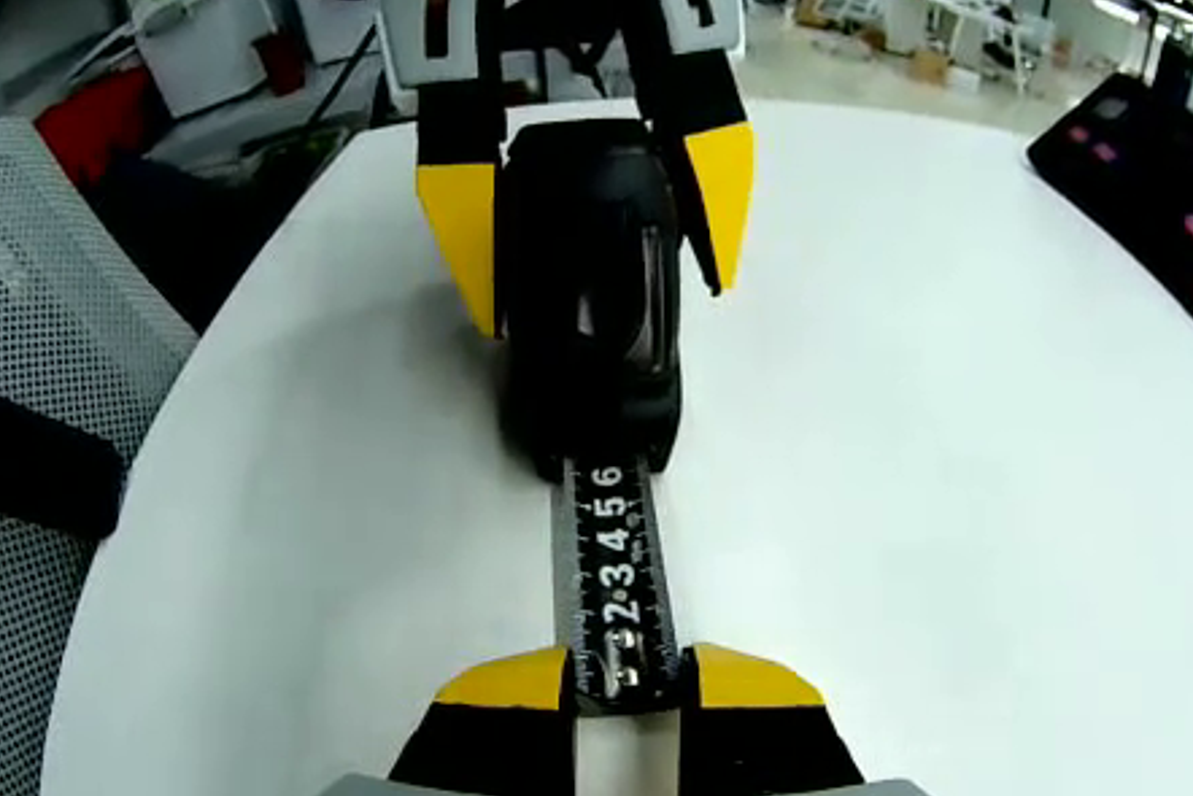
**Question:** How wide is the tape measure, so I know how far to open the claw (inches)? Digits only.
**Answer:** 1.0

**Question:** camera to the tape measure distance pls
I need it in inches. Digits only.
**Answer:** 4.7

